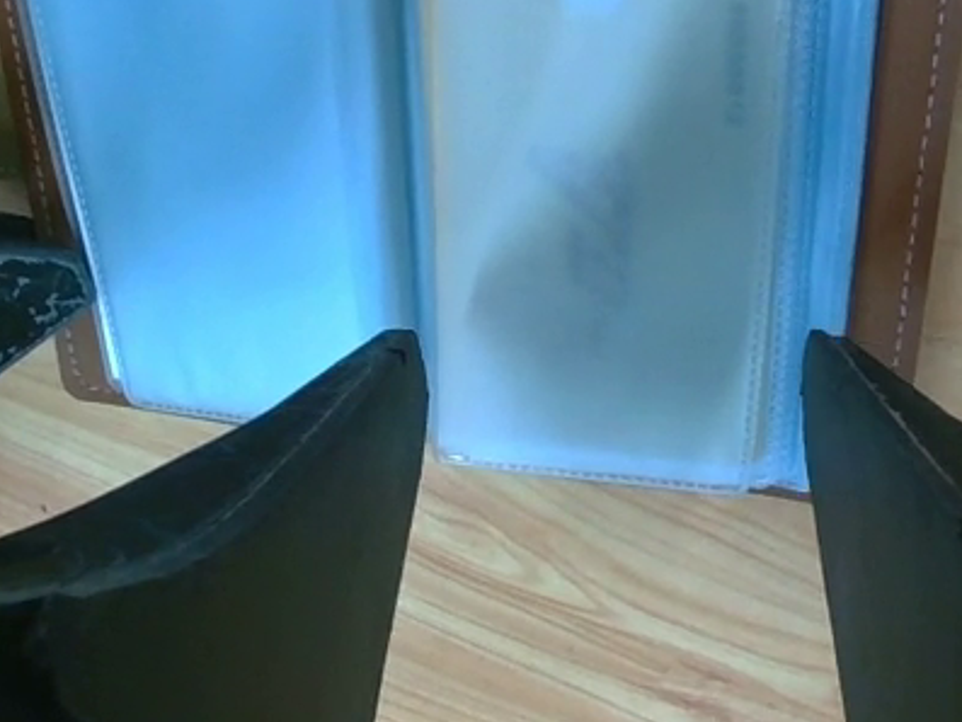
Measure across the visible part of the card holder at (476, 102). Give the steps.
Actual span ≈ 15.5 cm
Opposite edges: (24, 148), (930, 186)
Span in the image = √((930 − 24)² + (186 − 148)²) = 907 px
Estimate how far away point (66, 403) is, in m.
0.210
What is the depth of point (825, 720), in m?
0.195
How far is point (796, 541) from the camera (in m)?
0.184
